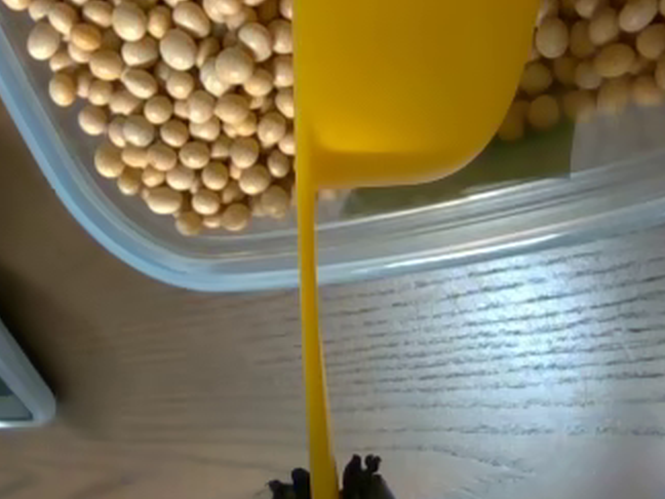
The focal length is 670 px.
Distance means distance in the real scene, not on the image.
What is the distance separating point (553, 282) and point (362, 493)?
138mm

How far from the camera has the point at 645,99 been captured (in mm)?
125

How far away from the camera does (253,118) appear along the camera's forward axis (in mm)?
147

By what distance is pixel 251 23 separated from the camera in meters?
0.14

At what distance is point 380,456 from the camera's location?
26.4 centimetres

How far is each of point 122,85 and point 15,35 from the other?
2.4cm

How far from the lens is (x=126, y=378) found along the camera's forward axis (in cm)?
29.9

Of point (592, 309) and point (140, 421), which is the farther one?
point (140, 421)

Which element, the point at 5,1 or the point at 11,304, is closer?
the point at 5,1

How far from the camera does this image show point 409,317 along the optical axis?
0.23m

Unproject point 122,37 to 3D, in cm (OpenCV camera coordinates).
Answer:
(-4.4, -4.4, 14.2)

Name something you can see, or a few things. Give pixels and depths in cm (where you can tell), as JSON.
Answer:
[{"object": "yellow spoon", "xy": [403, 50]}, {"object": "beans", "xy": [154, 50], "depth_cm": 14.5}]

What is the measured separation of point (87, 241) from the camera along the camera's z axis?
0.877ft

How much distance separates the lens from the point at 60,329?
11.80 inches

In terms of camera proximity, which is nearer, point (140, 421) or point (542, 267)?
point (542, 267)

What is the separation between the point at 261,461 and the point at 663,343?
0.568ft

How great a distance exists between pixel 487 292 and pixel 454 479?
0.283 ft

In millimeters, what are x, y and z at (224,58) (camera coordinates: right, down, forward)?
(-22, -38, 135)
